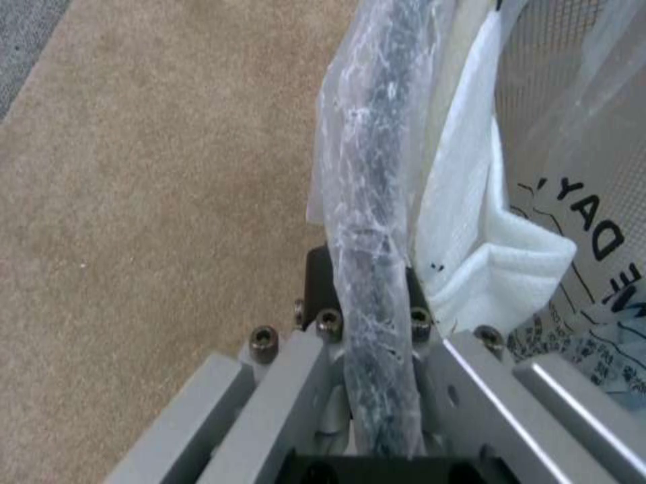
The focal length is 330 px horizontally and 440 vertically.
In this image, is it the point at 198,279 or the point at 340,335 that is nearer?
the point at 340,335

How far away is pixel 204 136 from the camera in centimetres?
38.7

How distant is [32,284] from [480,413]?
0.415 metres

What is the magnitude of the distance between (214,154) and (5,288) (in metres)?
0.230

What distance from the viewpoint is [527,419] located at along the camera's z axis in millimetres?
69

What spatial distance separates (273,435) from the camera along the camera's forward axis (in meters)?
0.068

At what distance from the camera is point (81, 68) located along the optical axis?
1.339ft

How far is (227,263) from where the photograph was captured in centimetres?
34.3

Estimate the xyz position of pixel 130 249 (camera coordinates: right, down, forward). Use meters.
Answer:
(-0.203, 0.004, 0.343)

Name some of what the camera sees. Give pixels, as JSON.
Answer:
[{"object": "trash bin", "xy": [377, 168]}]

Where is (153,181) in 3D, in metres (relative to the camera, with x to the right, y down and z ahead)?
(-0.191, -0.053, 0.366)

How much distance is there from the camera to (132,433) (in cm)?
29.3

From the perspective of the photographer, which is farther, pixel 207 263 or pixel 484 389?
pixel 207 263

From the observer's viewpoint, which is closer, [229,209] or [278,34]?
[229,209]

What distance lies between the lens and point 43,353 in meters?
0.309

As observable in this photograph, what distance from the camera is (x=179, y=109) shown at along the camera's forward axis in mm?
396

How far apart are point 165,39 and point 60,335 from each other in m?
0.296

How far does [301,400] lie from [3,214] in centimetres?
43.5
